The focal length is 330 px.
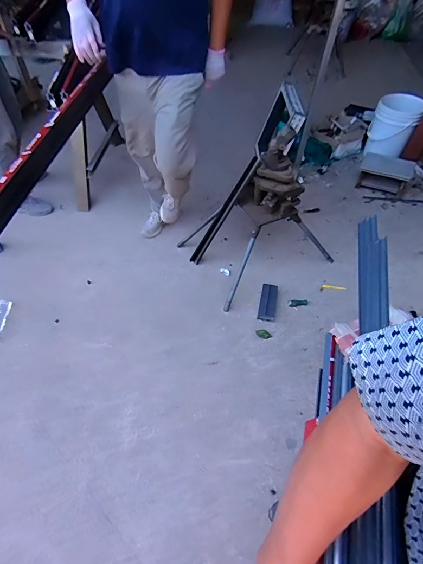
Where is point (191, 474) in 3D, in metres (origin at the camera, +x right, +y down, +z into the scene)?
(-0.075, 0.704, 1.156)

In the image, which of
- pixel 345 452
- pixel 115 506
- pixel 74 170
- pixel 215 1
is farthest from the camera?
pixel 74 170

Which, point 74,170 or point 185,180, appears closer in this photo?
point 185,180

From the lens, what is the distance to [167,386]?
1364 millimetres

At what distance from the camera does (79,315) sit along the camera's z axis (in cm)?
158.1

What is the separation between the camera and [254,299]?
1.675 meters

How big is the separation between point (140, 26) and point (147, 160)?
572 millimetres

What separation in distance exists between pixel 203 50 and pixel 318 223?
3.820 feet

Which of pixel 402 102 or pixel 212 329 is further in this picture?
pixel 402 102

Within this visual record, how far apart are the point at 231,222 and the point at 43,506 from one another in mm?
1526

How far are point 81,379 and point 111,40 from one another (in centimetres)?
126.5

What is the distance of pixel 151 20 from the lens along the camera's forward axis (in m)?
1.085

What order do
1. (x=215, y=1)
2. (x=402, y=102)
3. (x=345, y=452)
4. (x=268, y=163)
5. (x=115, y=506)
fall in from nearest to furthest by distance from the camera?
1. (x=345, y=452)
2. (x=115, y=506)
3. (x=215, y=1)
4. (x=268, y=163)
5. (x=402, y=102)

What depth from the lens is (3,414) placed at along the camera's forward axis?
128.1 centimetres

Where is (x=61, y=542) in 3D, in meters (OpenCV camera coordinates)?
(-0.494, 0.857, 1.013)

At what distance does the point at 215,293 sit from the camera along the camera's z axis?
1.694 m

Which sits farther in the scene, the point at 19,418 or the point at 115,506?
the point at 19,418

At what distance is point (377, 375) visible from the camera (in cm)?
27.2

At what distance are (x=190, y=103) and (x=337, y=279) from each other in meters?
1.117

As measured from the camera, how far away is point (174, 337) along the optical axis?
4.920ft

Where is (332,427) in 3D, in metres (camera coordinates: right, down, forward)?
(0.118, 0.144, 0.320)

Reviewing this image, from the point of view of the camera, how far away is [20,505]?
41.61 inches

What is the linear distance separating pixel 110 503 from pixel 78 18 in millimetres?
1604
